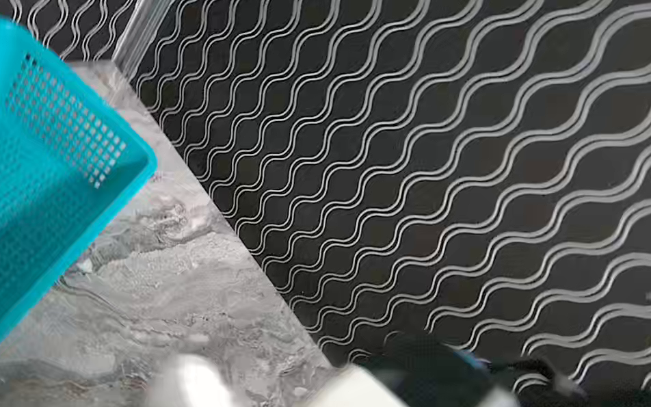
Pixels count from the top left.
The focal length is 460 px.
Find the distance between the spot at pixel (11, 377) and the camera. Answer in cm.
I'd say 37.3cm.
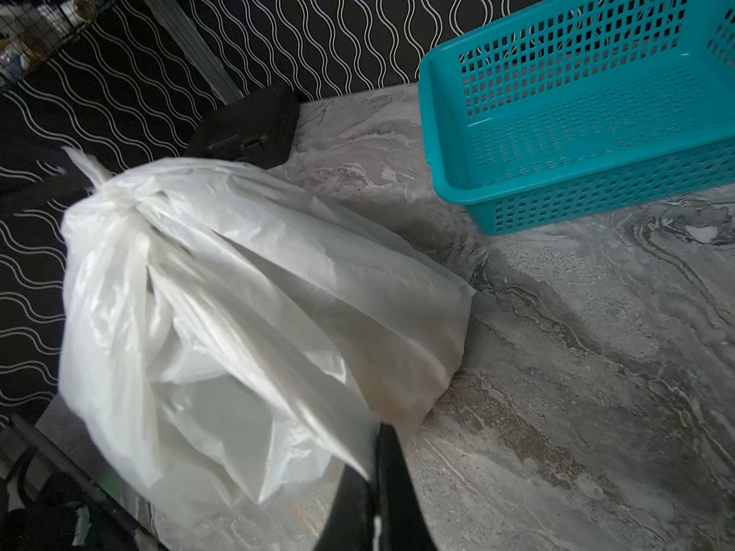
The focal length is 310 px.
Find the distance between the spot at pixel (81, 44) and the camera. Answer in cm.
I'd say 58.3cm.
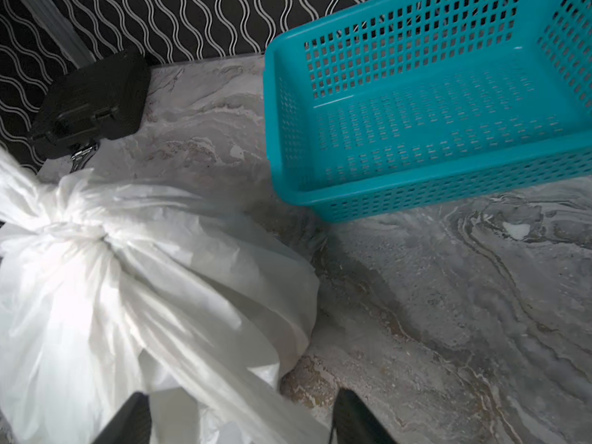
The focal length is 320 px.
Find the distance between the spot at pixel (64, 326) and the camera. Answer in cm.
I'd say 14.0cm.
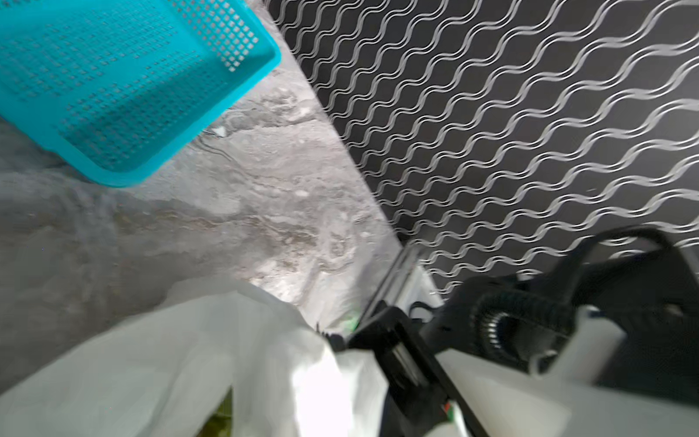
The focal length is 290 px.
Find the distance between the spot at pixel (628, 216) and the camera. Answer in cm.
I'd say 53.3cm.
